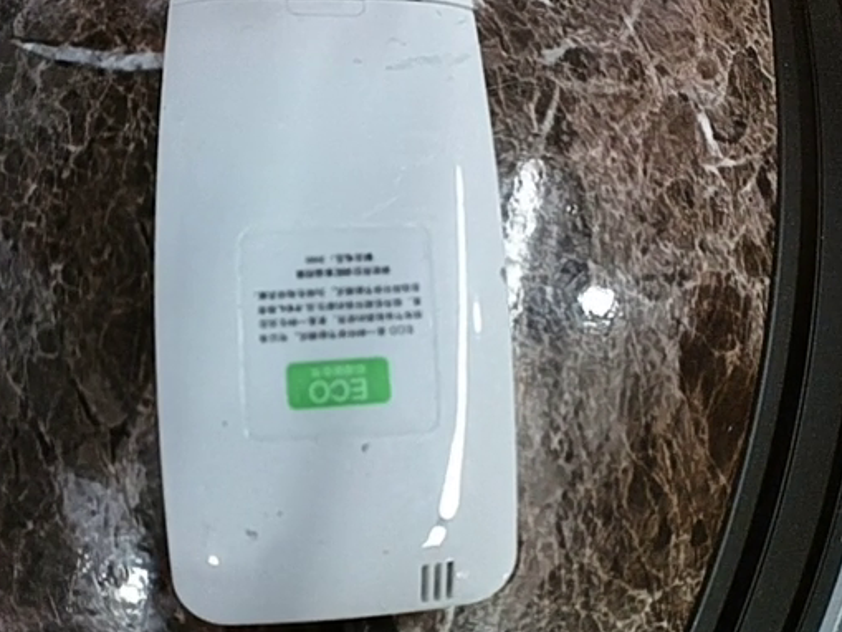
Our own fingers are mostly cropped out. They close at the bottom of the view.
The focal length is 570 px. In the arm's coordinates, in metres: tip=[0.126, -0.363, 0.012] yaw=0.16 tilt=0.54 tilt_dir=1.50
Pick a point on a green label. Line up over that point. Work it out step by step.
Green label: at (349, 383)
Spot straight below the gripper: (356, 614)
Offset right in the image ~ -0.003 m
Offset up in the image ~ 0.043 m
Image right, in the arm's axes = (cos(yaw), sin(yaw)) = (cos(0.16), sin(0.16)) = (0.987, 0.159)
Image up, in the arm's axes = (-sin(yaw), cos(yaw)) = (-0.159, 0.987)
Move = offset right * image right + offset up * image up = -0.003 * (0.987, 0.159) + 0.043 * (-0.159, 0.987) = (-0.010, 0.042) m
Target = tip + move = (0.126, -0.363) + (-0.010, 0.042) = (0.116, -0.321) m
Length of the move = sqrt((-0.010)**2 + 0.042**2) = 0.043 m
Lined up before the move (within 0.02 m)? 0.043 >= 0.02, so no
